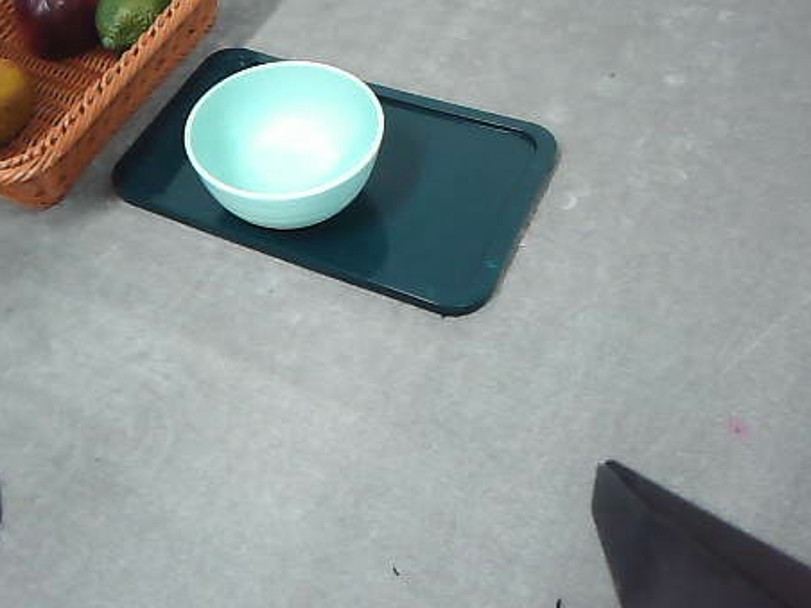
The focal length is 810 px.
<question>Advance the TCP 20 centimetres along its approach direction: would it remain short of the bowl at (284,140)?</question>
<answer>yes</answer>
